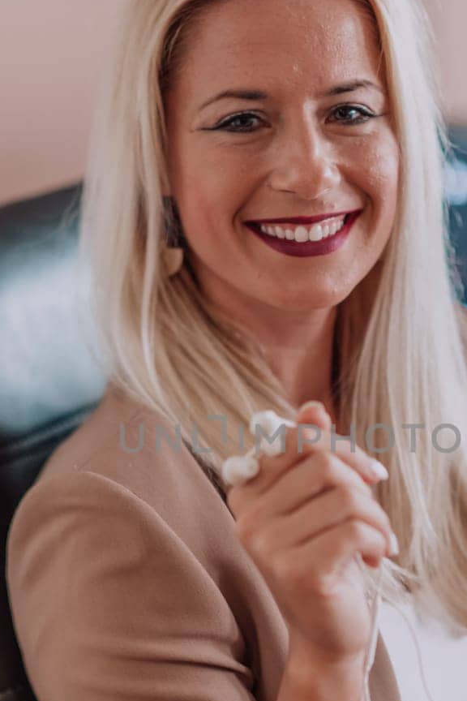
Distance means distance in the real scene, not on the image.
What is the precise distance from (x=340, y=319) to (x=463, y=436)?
15 cm

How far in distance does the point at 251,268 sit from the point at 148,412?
147 millimetres

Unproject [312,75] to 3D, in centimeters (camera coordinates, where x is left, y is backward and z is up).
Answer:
(-6, -119, 21)

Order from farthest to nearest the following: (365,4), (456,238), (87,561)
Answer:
(456,238), (365,4), (87,561)

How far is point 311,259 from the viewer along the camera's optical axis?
1208mm

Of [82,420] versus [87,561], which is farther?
[82,420]

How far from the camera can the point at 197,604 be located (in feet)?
3.42

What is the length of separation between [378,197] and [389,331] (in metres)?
0.14

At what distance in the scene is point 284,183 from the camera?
119 centimetres

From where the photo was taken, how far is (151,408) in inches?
45.8

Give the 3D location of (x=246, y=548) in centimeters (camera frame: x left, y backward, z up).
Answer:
(-1, -88, -11)

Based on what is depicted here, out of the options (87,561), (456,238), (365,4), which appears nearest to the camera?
(87,561)

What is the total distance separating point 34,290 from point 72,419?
0.11 metres

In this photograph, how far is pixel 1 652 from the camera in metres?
1.14

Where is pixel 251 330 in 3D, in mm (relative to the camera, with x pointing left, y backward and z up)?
(-15, -1269, 16)

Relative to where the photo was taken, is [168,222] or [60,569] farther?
[168,222]

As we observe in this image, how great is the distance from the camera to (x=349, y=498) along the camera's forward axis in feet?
2.87

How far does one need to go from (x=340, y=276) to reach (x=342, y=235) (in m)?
0.04

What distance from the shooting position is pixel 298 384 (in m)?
1.32

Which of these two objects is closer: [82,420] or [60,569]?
[60,569]

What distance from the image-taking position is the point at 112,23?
7.39 feet

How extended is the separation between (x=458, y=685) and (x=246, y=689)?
24cm

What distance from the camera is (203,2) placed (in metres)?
1.19
